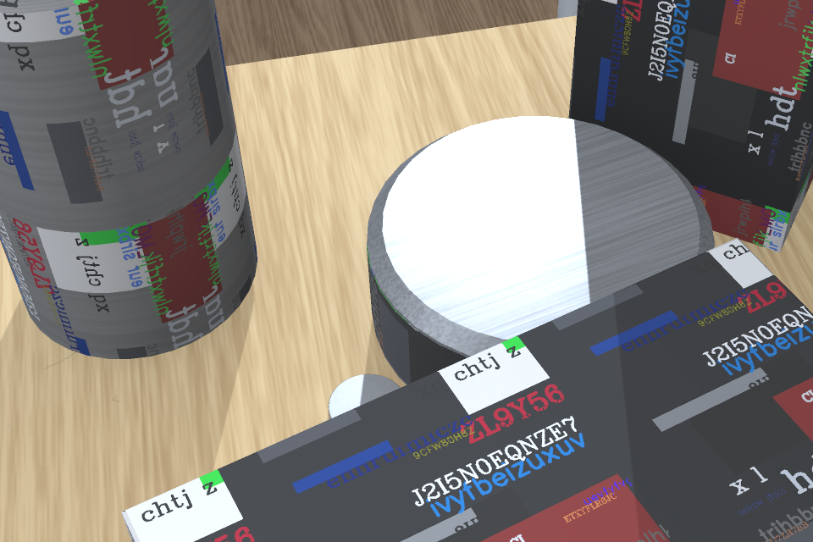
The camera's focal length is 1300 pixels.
viewer distance to the point at column 627, row 478: 23 cm
camera depth of the can @ column 518, row 234: 32 cm
camera depth of the point at column 662, row 12: 32 cm
the point at column 257, row 1 depth from viewpoint: 202 cm
range the can @ column 518, row 234 to the point at column 257, row 1: 177 cm
estimated 3D distance, the point at column 496, row 338 to the point at column 340, row 200: 10 cm
greater camera distance (the point at column 496, row 338, the point at column 367, row 182): the point at column 367, row 182
the point at column 69, row 239 to the point at column 662, row 12 straight line: 15 cm
